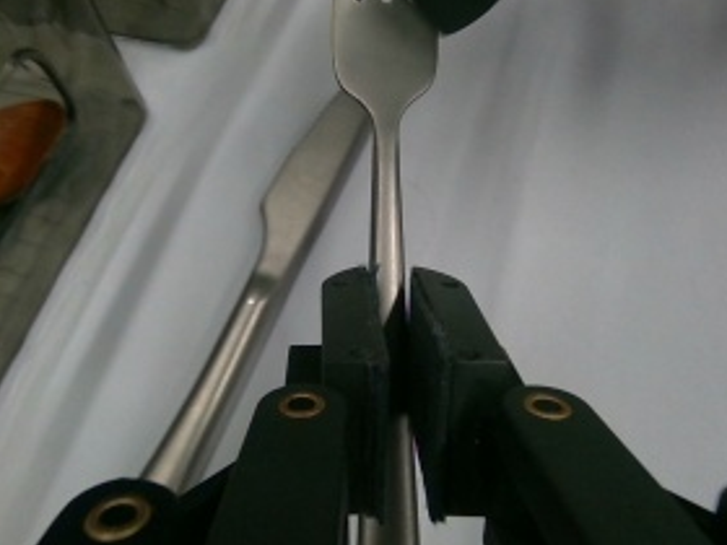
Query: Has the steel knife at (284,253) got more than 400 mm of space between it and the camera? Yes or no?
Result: no
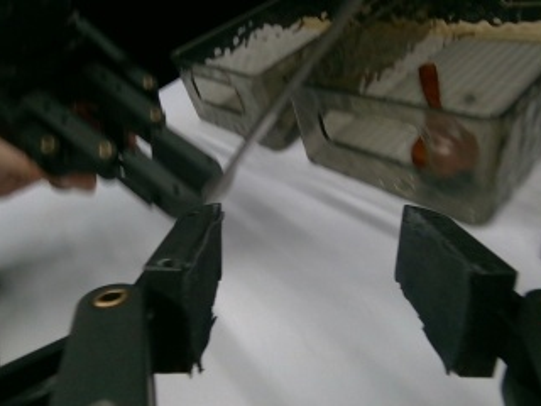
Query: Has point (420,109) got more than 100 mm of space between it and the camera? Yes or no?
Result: yes
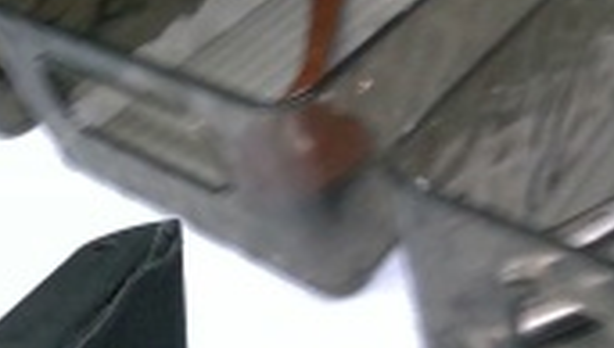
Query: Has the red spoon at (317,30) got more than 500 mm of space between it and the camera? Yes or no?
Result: no
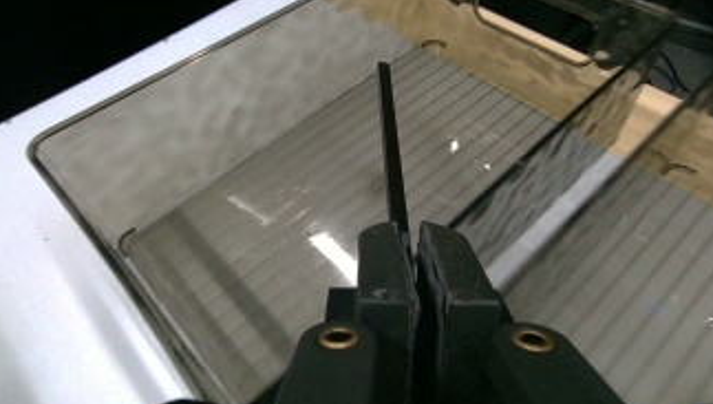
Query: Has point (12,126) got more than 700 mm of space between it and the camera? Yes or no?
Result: no
